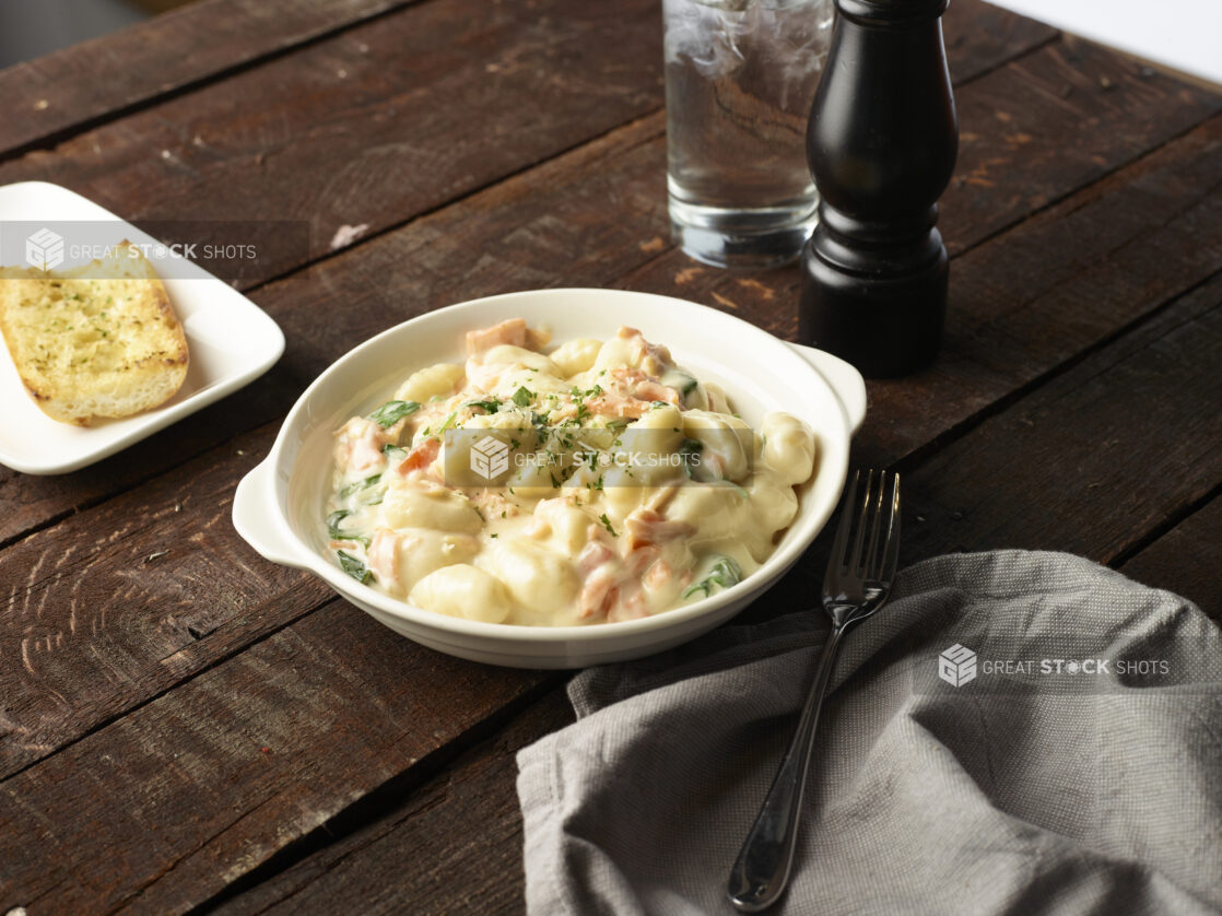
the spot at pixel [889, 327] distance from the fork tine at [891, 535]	12.5 centimeters
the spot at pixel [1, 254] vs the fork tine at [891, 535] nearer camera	the fork tine at [891, 535]
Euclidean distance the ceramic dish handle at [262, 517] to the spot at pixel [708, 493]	15.4 centimeters
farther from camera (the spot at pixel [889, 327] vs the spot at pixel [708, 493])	the spot at pixel [889, 327]
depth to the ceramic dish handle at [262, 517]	65.1 centimeters
